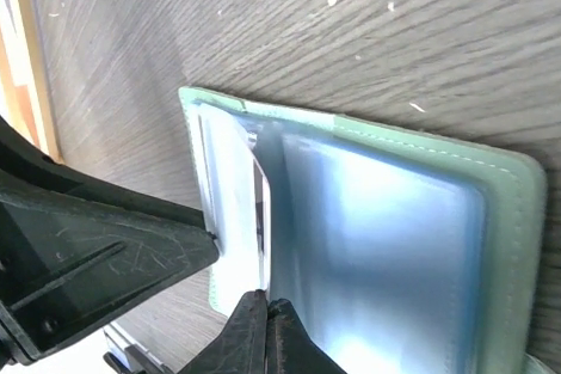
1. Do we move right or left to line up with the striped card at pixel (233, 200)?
left
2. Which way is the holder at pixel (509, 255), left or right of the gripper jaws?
Should be right.
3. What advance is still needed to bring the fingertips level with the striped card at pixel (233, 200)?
Looks like 52 millimeters.
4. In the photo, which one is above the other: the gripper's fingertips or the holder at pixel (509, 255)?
In the photo, the holder at pixel (509, 255) is above the gripper's fingertips.
